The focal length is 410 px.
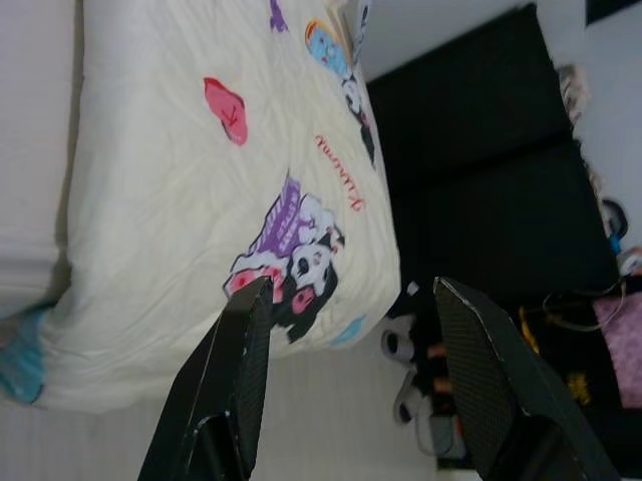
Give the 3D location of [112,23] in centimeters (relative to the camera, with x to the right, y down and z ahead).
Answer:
(-16.6, -17.0, 32.5)

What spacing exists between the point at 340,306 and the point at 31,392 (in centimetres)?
37.1

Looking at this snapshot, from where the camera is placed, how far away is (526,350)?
0.260 ft

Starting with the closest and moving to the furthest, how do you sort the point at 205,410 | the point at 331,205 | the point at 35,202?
the point at 205,410 < the point at 35,202 < the point at 331,205

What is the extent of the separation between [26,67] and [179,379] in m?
0.310

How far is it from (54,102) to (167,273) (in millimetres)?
149

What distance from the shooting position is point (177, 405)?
7.1 centimetres

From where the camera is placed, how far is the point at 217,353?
0.080m

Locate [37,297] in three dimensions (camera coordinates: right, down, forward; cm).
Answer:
(-20.1, 4.6, 28.7)

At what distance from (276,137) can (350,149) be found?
0.816 feet

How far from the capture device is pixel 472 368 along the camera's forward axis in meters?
0.089

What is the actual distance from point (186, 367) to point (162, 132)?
0.962 ft

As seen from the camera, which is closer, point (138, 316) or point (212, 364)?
point (212, 364)

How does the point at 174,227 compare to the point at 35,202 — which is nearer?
the point at 35,202

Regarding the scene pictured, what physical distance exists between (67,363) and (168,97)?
225 mm

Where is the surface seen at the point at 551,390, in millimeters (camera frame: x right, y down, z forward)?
(42, 28, 71)

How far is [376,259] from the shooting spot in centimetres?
66.4

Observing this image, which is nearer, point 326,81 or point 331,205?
point 331,205

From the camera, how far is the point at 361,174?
2.322ft

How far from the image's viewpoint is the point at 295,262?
467 mm

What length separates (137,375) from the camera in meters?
0.339

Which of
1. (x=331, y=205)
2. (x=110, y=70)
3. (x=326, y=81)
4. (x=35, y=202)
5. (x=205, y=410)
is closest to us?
(x=205, y=410)

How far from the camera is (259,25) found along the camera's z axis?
0.555 m
